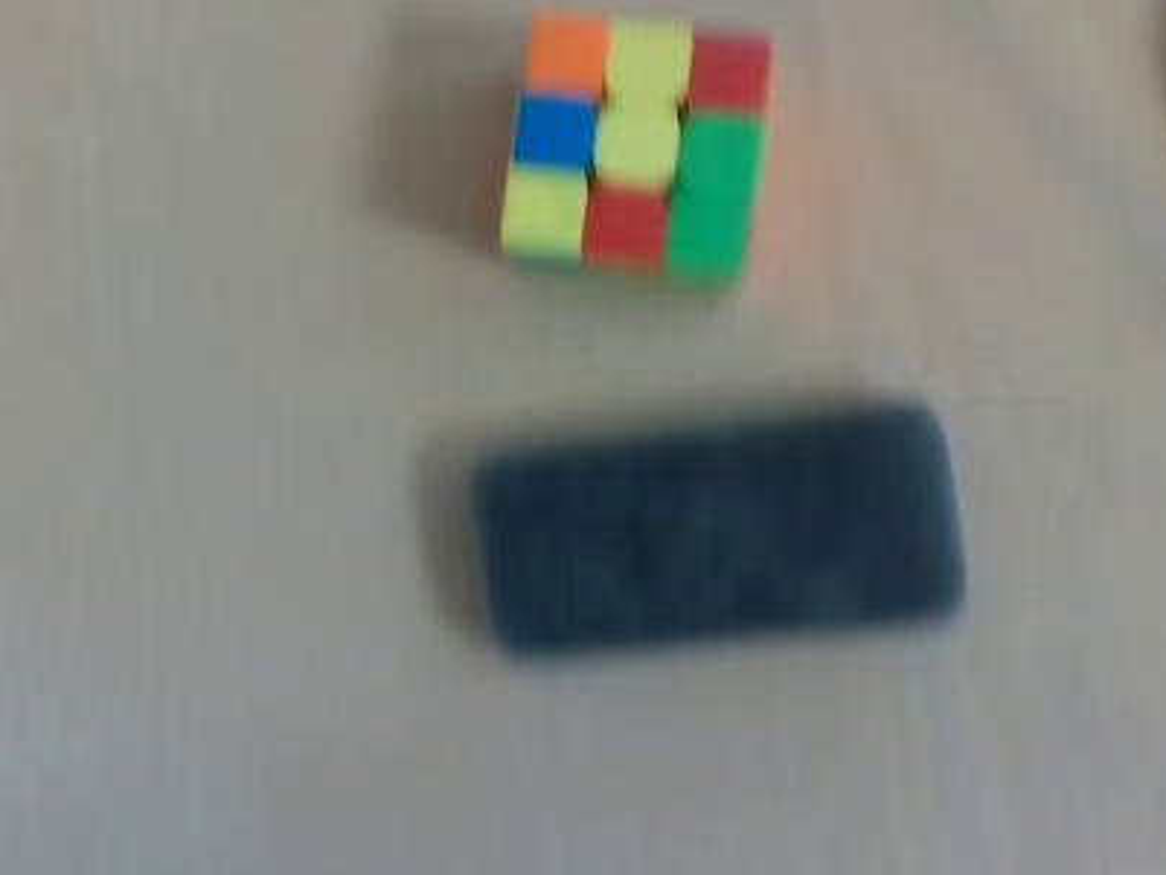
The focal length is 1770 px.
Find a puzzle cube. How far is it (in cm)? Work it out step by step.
Pixel: (638, 129)
Edge pixels: (516, 129), (761, 161)
Apparent size = √((761 - 516)² + (161 - 129)²) = 247 px
Physical size ≈ 5.4 cm
Distance = focal length × physical size / apparent size = 1770 × 5.4 / 247 = 38.7 cm
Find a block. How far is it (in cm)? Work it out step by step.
Pixel: (553, 132)
Edge pixels: (515, 127), (595, 138)
Apparent size = √((595 - 515)² + (138 - 127)²) = 81 px
Physical size ≈ 1.8 cm
Distance = focal length × physical size / apparent size = 1770 × 1.8 / 81 = 39.3 cm
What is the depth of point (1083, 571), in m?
0.435
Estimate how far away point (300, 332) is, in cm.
45.8
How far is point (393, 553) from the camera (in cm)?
45.2
